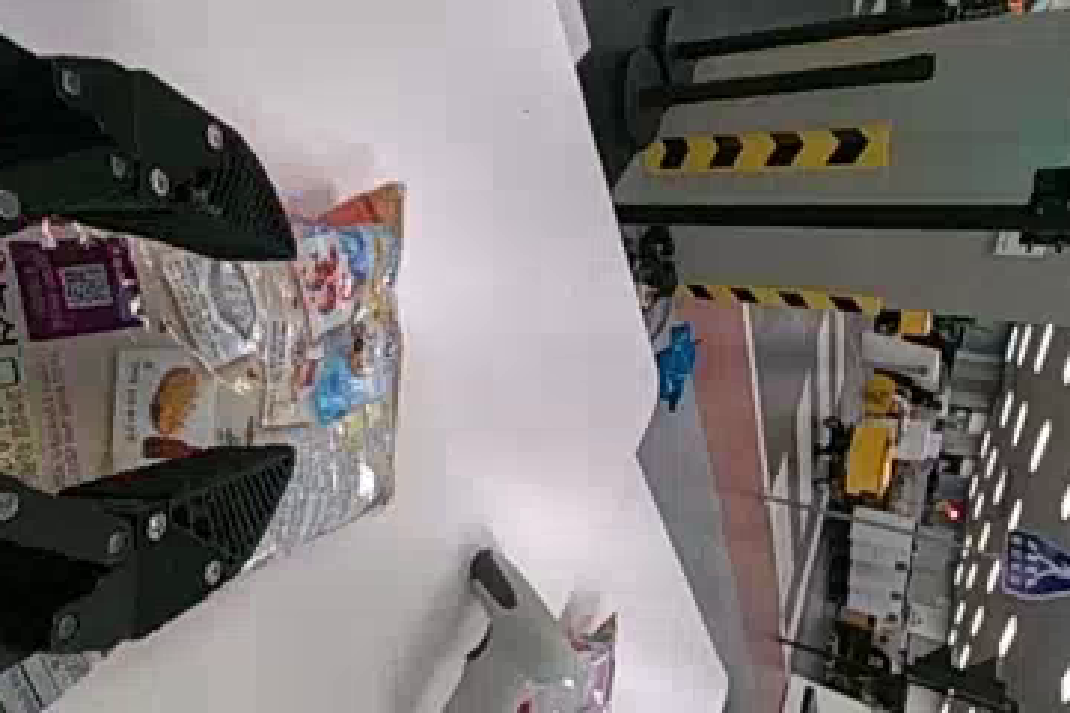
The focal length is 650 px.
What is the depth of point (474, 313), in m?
0.423
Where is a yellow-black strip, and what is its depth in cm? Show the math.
Pixel: (848, 147)
Opposite edges: (645, 155), (889, 145)
Apparent span = sqrt((889 - 645)^2 + (155 - 145)^2) = 244 px
Actual span ≈ 77.4 cm
Depth = focal length * actual span / apparent span = 650 * 77.4 / 244 = 206.2 cm
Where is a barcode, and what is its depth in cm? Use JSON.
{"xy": [81, 277], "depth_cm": 19.7}
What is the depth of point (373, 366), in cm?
30.0
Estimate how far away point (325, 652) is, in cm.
35.2
